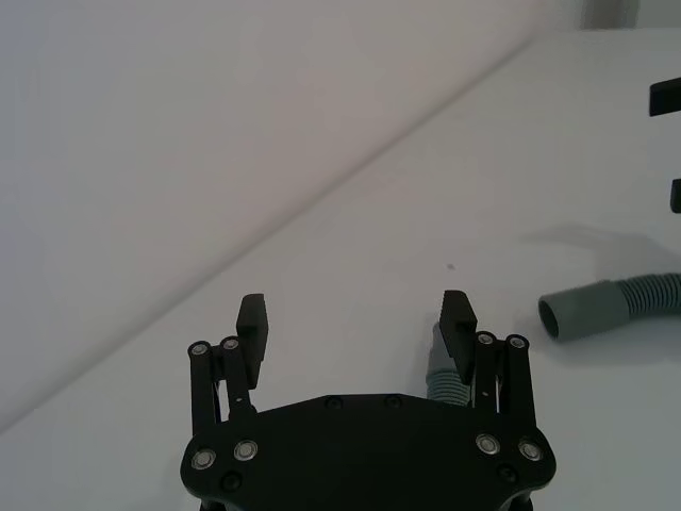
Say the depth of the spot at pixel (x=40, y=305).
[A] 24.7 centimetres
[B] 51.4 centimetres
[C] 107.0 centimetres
[A] 24.7 centimetres
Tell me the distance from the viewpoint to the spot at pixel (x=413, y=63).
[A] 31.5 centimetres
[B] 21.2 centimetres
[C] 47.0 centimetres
[C] 47.0 centimetres
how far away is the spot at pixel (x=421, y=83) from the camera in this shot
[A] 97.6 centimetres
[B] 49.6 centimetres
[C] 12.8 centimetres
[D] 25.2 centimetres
[B] 49.6 centimetres
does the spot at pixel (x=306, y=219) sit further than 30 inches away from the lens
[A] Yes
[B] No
[B] No
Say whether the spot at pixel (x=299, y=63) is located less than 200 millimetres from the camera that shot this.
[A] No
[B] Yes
[A] No
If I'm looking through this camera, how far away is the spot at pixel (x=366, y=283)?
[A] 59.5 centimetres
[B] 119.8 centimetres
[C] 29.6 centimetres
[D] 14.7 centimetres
[C] 29.6 centimetres
